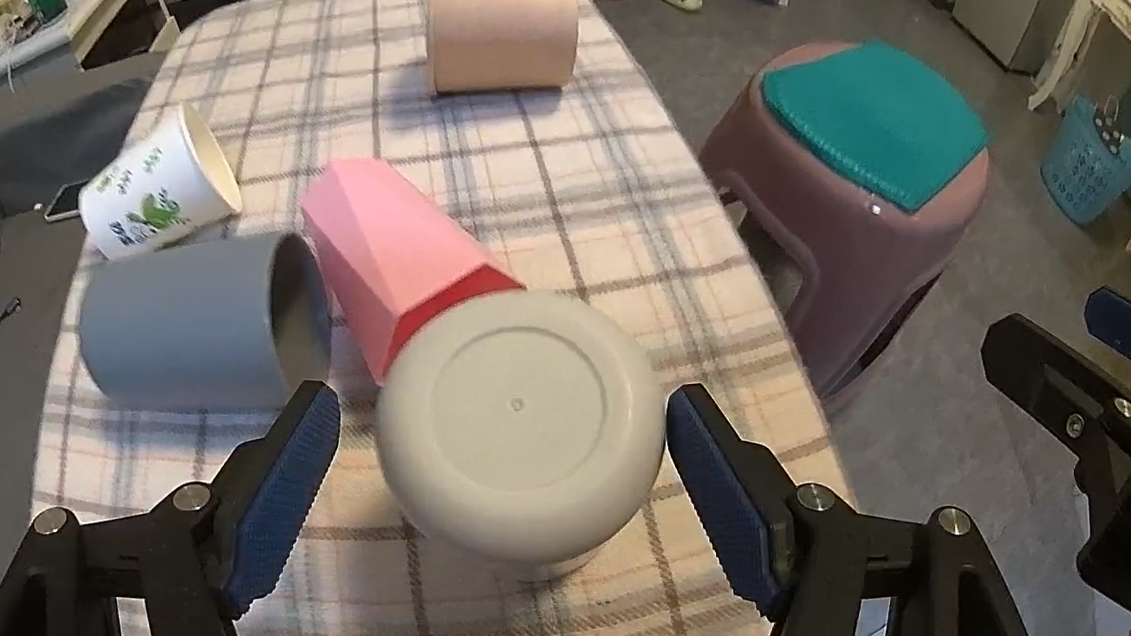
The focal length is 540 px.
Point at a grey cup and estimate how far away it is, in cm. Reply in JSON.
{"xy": [201, 326], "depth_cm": 16.5}
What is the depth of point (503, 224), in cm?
26.9
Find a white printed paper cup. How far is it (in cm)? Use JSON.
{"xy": [161, 187], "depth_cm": 22.7}
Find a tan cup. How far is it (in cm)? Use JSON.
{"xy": [504, 27], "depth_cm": 28.2}
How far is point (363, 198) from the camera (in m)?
0.211
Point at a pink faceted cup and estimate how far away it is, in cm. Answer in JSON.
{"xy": [400, 256], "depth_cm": 18.6}
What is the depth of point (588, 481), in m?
0.099
